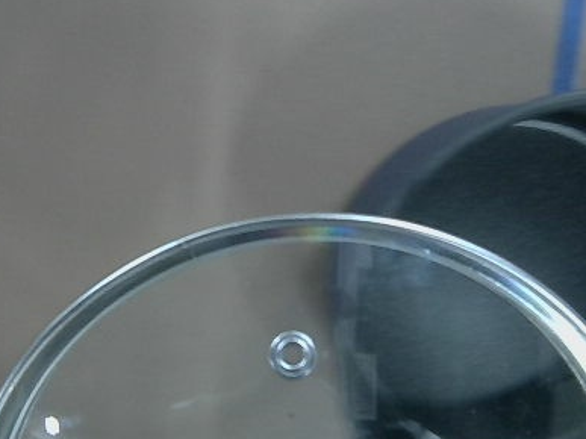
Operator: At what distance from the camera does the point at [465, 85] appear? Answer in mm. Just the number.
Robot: 296
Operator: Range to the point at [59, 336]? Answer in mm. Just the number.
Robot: 188
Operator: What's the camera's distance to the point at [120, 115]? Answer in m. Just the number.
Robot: 0.289
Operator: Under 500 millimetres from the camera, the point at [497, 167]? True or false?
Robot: True
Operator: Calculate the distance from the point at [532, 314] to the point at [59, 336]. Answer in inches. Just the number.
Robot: 5.0
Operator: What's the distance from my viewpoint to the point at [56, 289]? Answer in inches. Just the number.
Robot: 11.8
